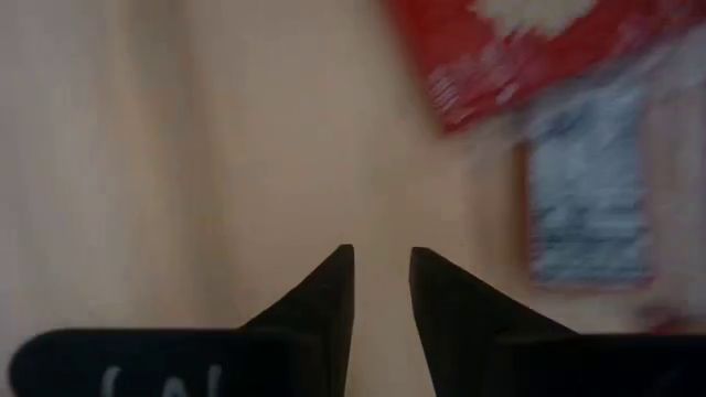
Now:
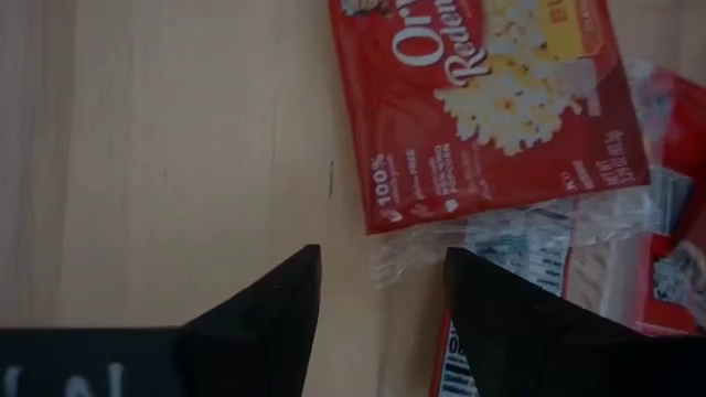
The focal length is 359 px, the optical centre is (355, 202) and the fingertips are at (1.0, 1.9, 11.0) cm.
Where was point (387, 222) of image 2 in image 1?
[452, 125]
